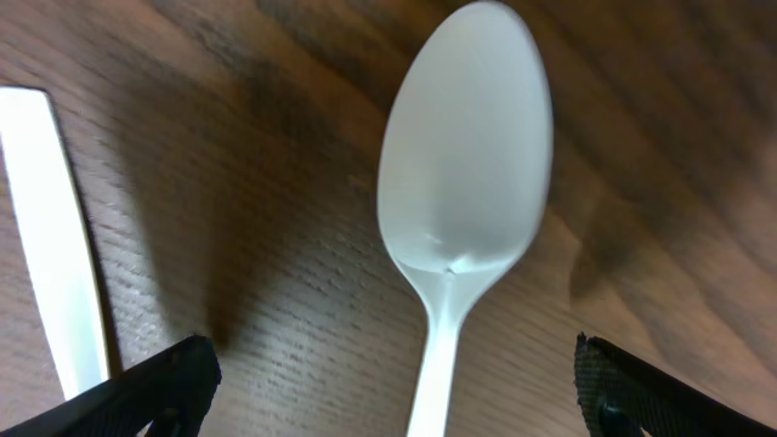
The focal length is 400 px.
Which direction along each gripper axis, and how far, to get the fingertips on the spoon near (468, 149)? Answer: Right: 0.7 inches, up: 1.9 inches, forward: 0.5 inches
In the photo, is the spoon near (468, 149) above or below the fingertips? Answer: Above
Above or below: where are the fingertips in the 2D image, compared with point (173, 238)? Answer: Below
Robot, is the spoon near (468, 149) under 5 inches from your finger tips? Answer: Yes
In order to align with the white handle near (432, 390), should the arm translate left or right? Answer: Right
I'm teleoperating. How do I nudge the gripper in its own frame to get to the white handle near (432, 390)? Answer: Right: 0.5 inches, down: 1.0 inches, forward: 0.5 inches
